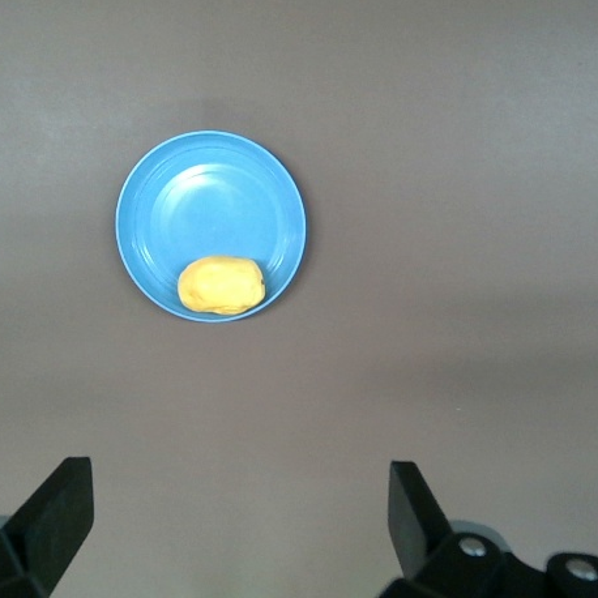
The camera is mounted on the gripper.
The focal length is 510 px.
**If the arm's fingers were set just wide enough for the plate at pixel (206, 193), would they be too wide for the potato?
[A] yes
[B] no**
A

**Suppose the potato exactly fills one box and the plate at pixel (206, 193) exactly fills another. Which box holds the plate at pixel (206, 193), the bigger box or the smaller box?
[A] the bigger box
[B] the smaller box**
A

